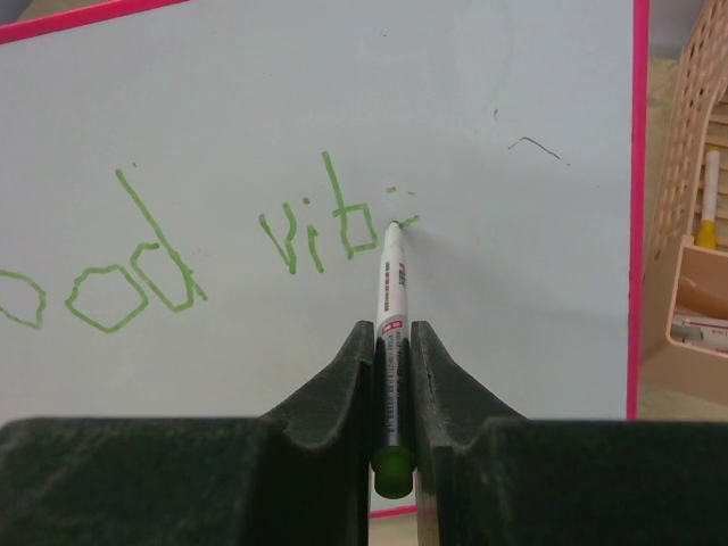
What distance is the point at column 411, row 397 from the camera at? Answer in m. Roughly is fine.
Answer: approx. 0.11 metres
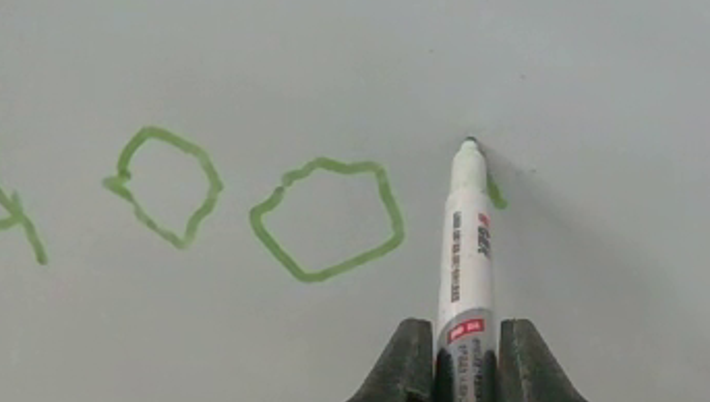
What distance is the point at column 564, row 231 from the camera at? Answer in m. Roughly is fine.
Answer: approx. 0.23 metres
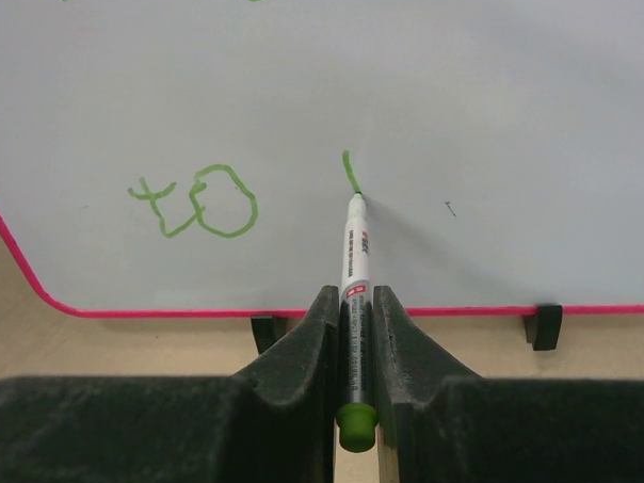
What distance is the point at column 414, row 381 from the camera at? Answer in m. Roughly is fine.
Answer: approx. 0.07 metres
